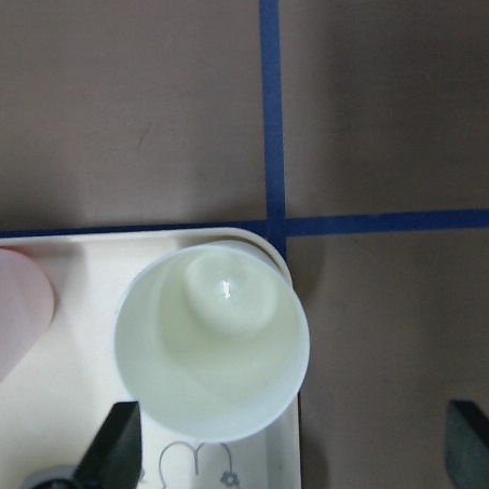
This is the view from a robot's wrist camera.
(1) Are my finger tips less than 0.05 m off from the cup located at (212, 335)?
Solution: nope
